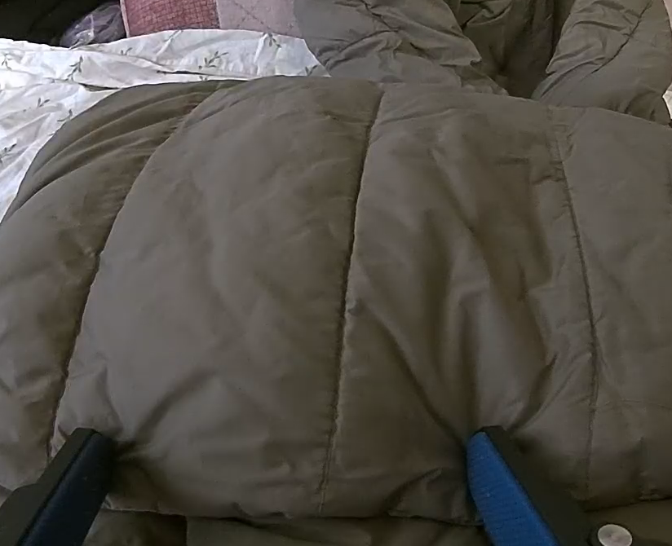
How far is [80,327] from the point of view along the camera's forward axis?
0.121 m

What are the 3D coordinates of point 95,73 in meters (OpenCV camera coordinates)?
(-0.196, -0.170, 0.362)

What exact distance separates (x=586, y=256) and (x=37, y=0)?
1.774 feet

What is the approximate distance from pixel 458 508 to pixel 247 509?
46mm

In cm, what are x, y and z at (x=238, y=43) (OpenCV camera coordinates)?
(-7.5, -18.7, 37.3)

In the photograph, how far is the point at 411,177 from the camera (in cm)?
14.5

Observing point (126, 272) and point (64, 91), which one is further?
point (64, 91)

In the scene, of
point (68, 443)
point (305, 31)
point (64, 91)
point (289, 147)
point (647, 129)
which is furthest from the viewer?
point (64, 91)

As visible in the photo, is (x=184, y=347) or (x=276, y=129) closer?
(x=184, y=347)

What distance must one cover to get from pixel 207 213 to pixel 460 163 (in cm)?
7.8

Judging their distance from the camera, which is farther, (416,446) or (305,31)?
(305,31)

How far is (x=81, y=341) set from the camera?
0.118m

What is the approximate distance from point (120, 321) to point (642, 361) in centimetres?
13.4

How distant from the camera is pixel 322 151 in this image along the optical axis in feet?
0.498

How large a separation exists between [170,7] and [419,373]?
39.7cm

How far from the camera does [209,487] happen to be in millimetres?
99

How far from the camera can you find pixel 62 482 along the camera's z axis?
0.081 m

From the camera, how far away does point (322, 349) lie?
11.0cm

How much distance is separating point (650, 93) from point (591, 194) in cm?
18.7

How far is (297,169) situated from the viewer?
0.146 meters

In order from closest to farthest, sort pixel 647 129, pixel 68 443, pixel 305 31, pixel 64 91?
pixel 68 443
pixel 647 129
pixel 305 31
pixel 64 91

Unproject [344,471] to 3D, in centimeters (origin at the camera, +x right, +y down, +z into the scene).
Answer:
(0.2, 4.0, 9.7)

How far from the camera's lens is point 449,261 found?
0.127 metres
